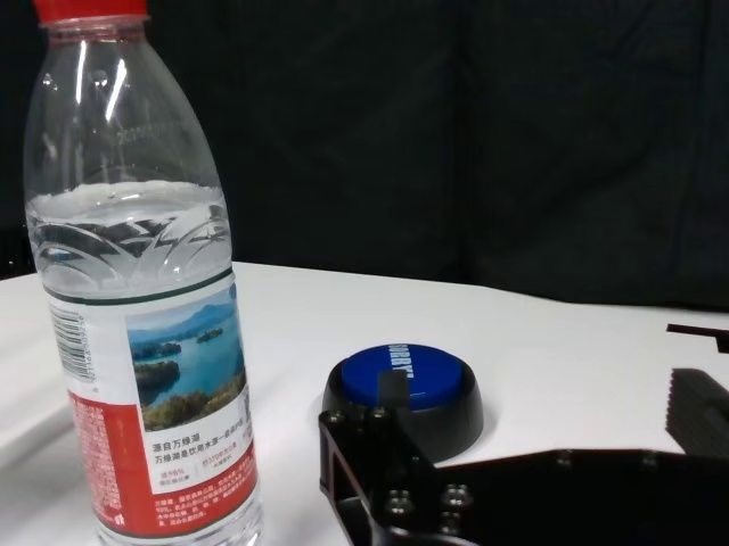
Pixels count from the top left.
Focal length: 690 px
<question>Camera-wise, the button at (431, 374) or the point at (284, 220), which is closer?</question>
<answer>The button at (431, 374).</answer>
<question>Looking at this photo, what's the depth of the point at (365, 256)?</question>
<answer>62.6 cm.</answer>
<question>What's the camera's distance to the point at (89, 233)?</question>
<answer>20.3 cm.</answer>
<question>Based on this photo, what's the distance between the button at (431, 374) and the point at (262, 474)?</question>
<answer>9.8 cm.</answer>
<question>How far is the point at (445, 222) from me, looking through this camera?</question>
<answer>59.8 cm.</answer>
